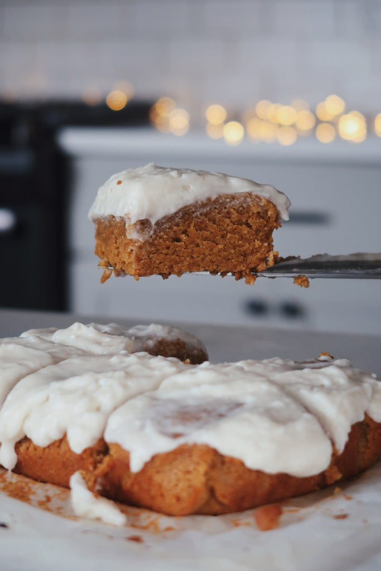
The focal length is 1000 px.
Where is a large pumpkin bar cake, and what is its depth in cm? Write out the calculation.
Position in the image: (185, 222)
Opposite edges: (91, 219), (286, 219)
Apparent span = 286 - 91 = 195 px
Real span ≈ 7.2 cm
Distance = focal length · real span / apparent span = 1000 · 7.2 / 195 = 36.9 cm
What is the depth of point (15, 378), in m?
0.330
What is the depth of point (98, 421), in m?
0.312
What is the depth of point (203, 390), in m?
0.318
